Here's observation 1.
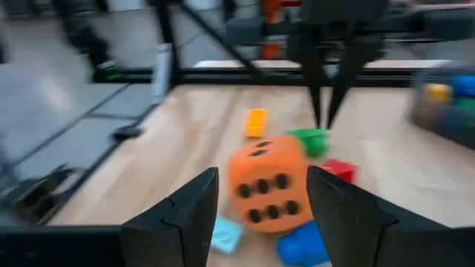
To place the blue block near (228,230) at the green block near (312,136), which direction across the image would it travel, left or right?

Right

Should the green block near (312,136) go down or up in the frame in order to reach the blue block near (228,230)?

Down

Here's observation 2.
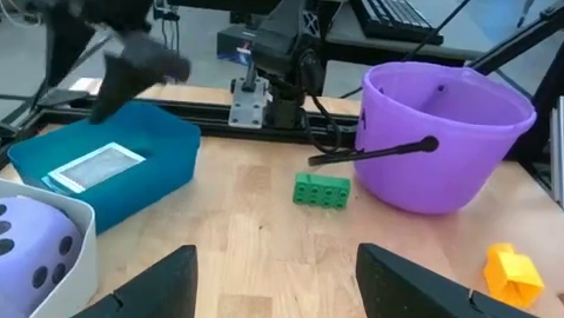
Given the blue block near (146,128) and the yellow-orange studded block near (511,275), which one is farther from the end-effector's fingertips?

The blue block

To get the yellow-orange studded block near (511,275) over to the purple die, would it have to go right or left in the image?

Left

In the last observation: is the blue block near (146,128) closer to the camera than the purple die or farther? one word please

Farther

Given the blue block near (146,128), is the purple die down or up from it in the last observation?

Down

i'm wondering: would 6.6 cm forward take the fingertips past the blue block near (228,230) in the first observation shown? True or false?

False

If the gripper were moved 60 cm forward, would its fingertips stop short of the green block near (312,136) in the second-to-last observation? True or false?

False

